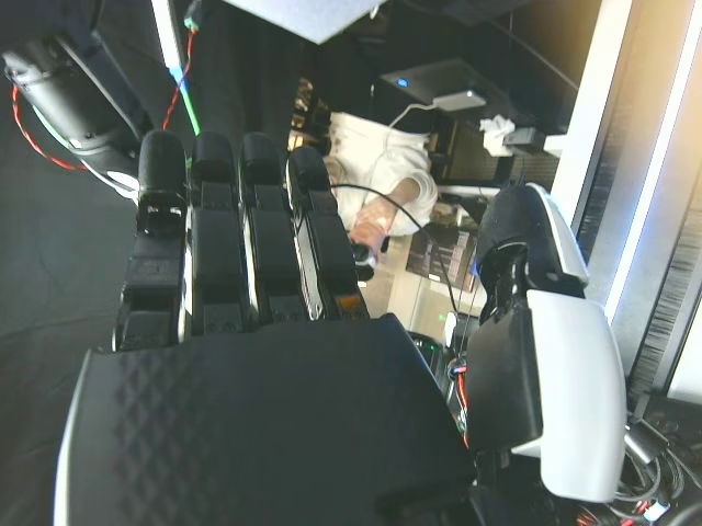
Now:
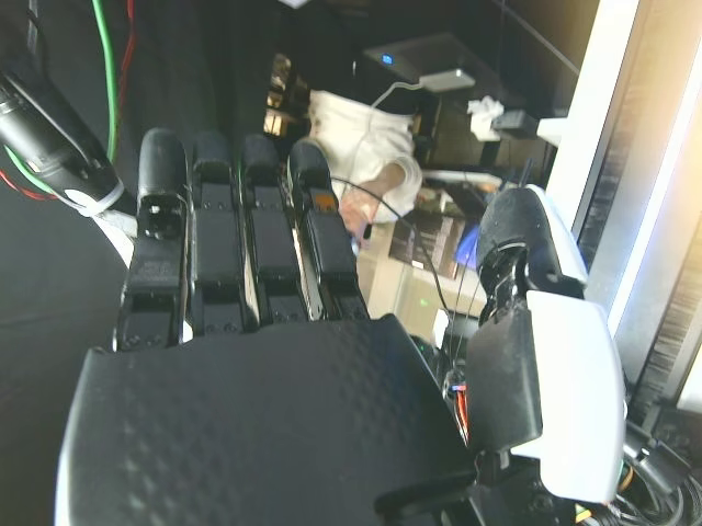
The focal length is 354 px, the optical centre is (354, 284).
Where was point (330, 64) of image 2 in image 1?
[350, 87]
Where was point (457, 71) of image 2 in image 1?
[469, 92]
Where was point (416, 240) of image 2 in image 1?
[433, 254]
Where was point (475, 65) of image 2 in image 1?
[485, 86]
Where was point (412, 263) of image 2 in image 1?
[429, 276]
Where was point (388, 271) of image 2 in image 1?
[406, 284]
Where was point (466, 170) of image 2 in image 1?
[481, 185]
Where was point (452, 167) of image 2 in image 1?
[468, 182]
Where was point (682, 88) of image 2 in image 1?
[664, 106]
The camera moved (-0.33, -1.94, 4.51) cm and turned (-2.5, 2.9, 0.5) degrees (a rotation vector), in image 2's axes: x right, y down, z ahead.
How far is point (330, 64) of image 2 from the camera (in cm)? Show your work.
Same point in image 1: (350, 87)
Lens distortion: small
Without the rotation = (350, 87) rotated by (2.5, -2.9, -0.5) degrees = (330, 66)
Disparity in y = 66 - 64 = 2 px, too small to triangulate
Depth by eye ≈ 104.5 cm
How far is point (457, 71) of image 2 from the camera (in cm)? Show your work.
Same point in image 1: (469, 92)
Lens distortion: small
Without the rotation = (469, 92) rotated by (2.5, -2.9, -0.5) degrees = (450, 74)
Disparity in x = 450 - 457 = -7 px, too small to triangulate
Depth by eye ≈ 75.4 cm
